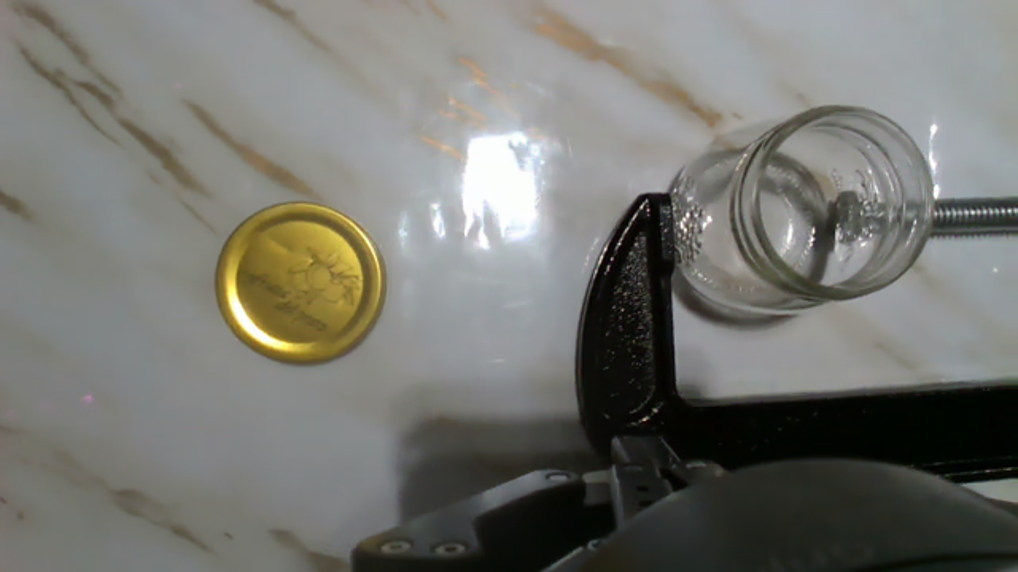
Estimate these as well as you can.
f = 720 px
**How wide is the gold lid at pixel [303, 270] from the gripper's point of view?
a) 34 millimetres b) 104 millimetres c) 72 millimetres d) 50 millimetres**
c) 72 millimetres

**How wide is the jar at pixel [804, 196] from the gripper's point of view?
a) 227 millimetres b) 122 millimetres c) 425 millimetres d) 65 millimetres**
d) 65 millimetres

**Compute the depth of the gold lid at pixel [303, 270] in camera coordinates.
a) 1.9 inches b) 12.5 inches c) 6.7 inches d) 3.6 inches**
b) 12.5 inches

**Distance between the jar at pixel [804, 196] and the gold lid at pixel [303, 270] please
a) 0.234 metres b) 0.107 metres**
a) 0.234 metres

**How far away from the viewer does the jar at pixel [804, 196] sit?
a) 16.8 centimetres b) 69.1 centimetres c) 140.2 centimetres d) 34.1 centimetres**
d) 34.1 centimetres

